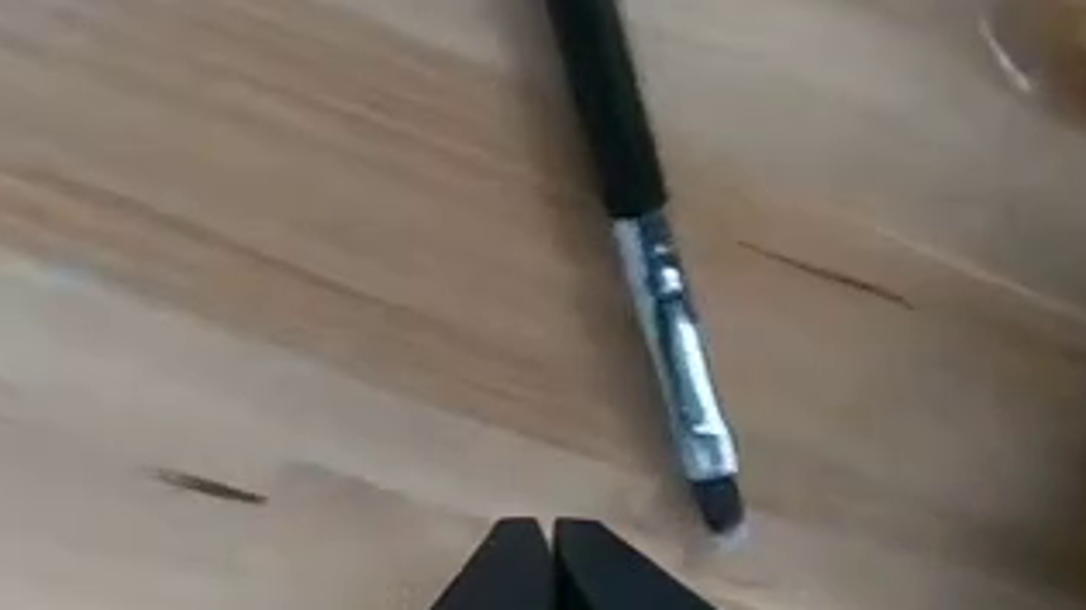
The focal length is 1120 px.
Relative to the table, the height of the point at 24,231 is 0.000 m.
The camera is 0.105 m above the table.
